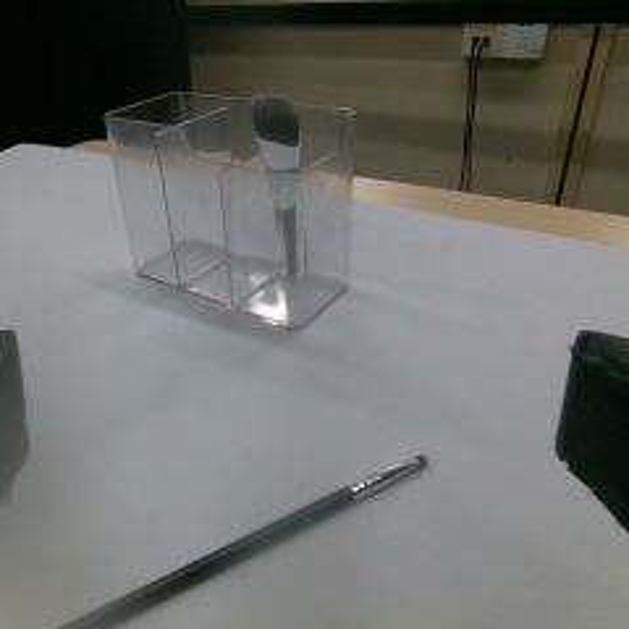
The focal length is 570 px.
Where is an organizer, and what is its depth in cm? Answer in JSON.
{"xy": [237, 213], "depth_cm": 28.0}
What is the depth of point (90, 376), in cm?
28.0
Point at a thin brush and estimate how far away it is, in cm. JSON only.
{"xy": [263, 538], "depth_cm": 19.5}
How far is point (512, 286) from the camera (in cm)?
31.7
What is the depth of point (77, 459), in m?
0.234
